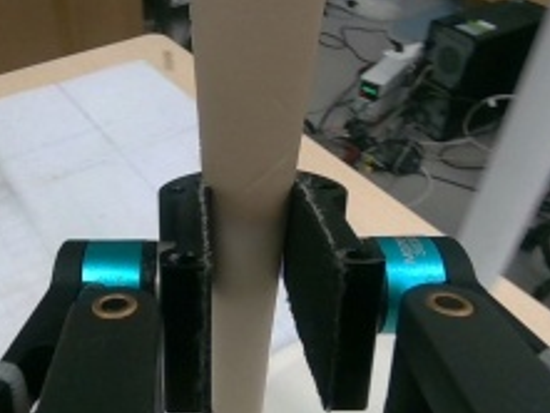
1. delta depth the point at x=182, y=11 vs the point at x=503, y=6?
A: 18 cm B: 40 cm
B: 40 cm
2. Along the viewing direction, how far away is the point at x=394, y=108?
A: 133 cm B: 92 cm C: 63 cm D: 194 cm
D: 194 cm
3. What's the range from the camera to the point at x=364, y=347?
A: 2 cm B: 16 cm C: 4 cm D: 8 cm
D: 8 cm
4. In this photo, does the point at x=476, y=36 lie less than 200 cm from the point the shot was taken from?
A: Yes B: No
A: Yes
